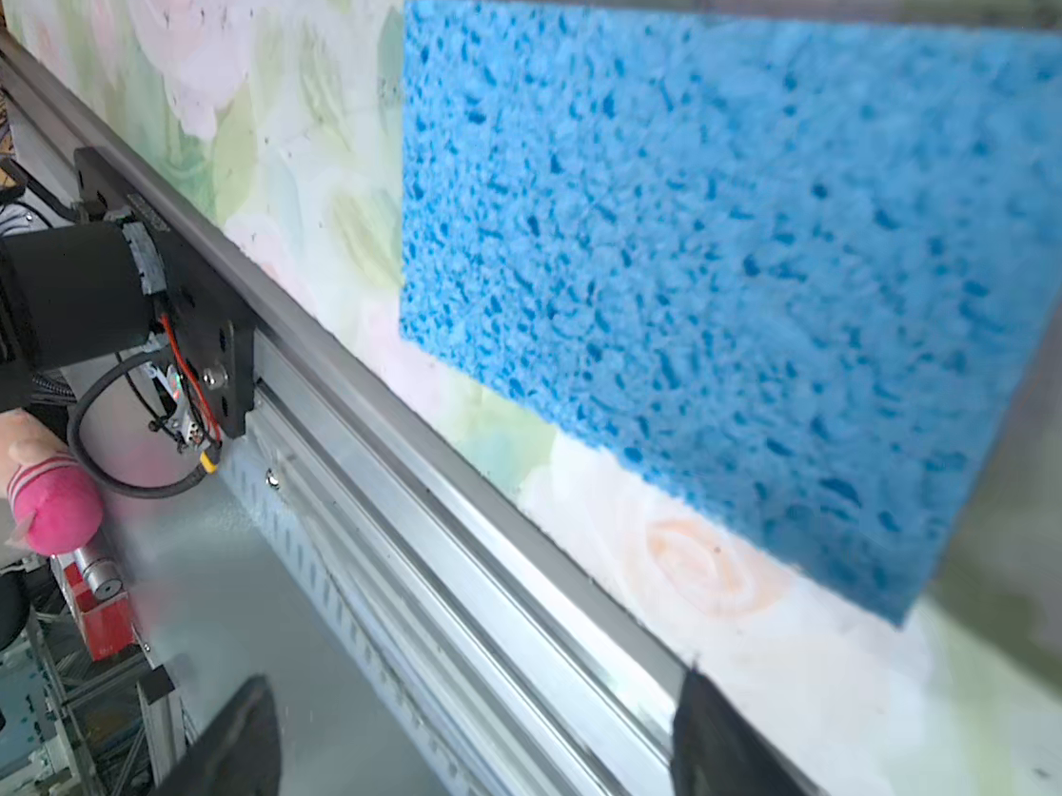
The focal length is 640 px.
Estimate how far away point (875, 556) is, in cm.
9.4
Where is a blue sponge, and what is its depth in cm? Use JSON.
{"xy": [743, 233], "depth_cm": 9.7}
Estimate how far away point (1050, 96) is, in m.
0.07
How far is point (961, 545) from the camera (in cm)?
10.0
